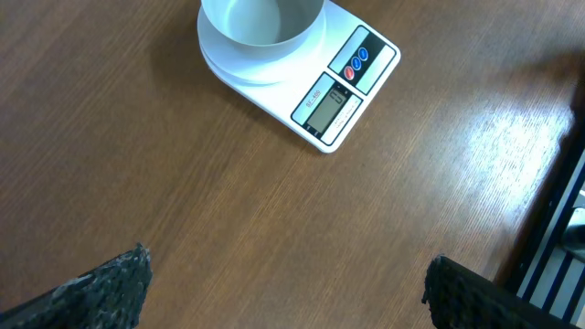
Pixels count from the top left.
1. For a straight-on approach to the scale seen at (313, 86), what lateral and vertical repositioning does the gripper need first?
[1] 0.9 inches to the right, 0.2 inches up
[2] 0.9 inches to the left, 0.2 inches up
1
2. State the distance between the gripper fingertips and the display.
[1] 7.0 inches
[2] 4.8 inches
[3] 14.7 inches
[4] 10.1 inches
4
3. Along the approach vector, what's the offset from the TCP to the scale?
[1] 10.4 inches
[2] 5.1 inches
1
